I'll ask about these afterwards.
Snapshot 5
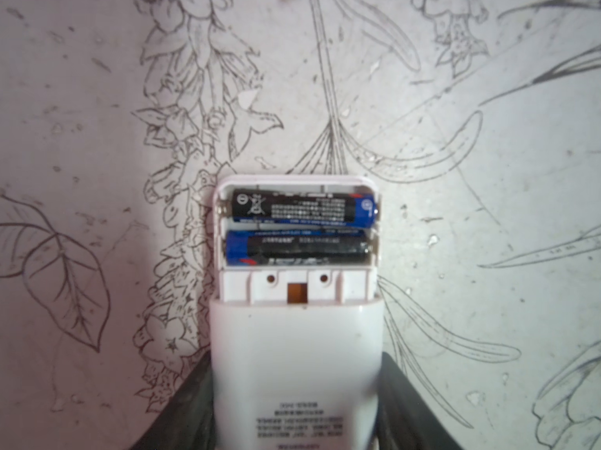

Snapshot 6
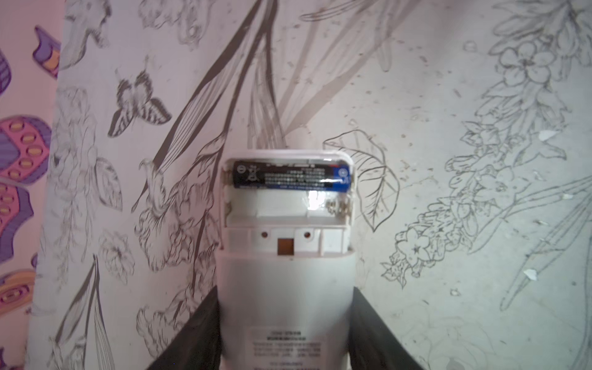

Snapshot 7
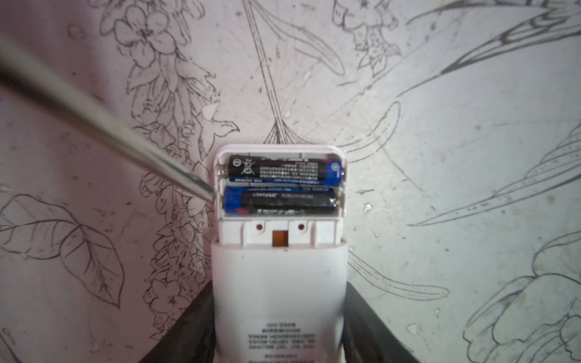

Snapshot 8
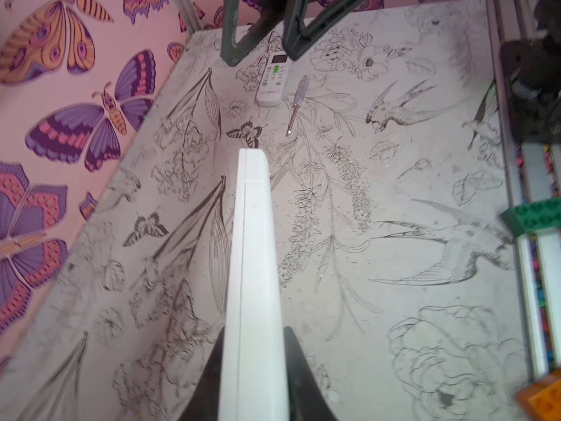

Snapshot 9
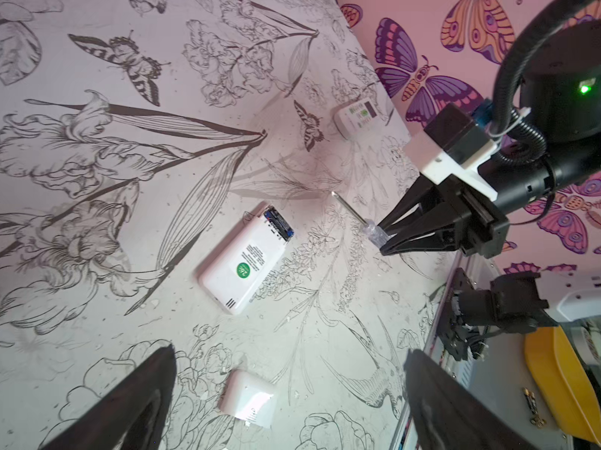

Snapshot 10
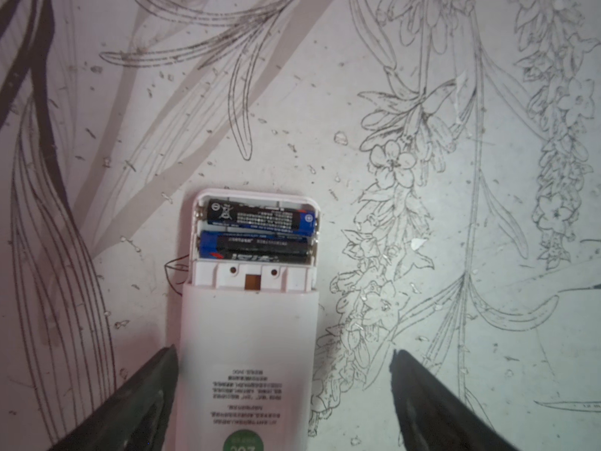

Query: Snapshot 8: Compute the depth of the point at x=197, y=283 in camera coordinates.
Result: roughly 37.3 cm
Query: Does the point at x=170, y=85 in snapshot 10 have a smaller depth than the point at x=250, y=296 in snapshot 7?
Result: no
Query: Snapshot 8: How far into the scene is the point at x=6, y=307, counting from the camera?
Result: roughly 37.9 cm
